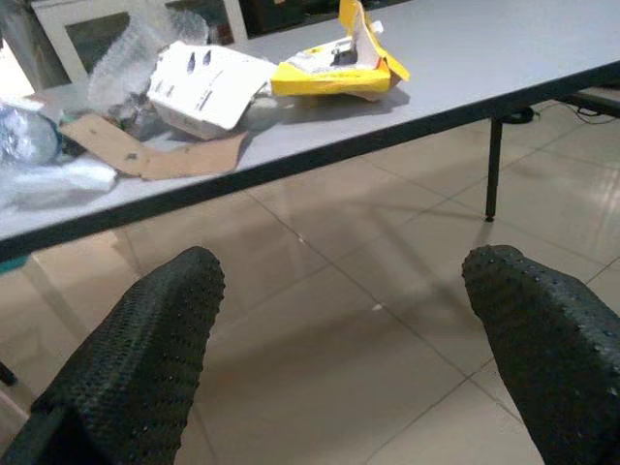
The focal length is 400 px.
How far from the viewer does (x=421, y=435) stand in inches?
31.51

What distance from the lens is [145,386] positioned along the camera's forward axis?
0.205 feet

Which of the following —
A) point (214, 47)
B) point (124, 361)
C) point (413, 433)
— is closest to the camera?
point (124, 361)

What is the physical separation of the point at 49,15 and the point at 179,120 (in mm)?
1300

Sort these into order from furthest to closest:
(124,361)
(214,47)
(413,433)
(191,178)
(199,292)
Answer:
1. (413,433)
2. (214,47)
3. (191,178)
4. (199,292)
5. (124,361)

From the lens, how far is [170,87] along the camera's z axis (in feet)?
1.232

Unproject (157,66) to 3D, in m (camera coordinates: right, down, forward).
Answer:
(-0.154, -0.164, 0.390)

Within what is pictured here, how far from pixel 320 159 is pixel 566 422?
0.285 meters

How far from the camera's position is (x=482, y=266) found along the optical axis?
93 mm

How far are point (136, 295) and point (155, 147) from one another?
1.169 ft

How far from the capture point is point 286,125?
1.243 ft

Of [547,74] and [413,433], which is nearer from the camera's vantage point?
[547,74]

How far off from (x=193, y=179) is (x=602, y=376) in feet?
0.986

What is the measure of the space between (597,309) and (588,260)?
4.114 feet

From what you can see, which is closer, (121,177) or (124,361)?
(124,361)

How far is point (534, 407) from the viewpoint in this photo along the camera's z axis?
0.239ft

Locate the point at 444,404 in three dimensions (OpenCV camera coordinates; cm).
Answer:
(28.0, 37.0, 84.2)

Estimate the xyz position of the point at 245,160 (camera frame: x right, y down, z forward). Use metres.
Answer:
(-0.056, -0.059, 0.329)

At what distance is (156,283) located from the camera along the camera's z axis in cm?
7.8

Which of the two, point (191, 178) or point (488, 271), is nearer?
point (488, 271)

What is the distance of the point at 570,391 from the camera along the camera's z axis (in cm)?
6.3

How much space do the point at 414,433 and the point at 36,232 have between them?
77.7 centimetres

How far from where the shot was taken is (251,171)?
32.0 centimetres
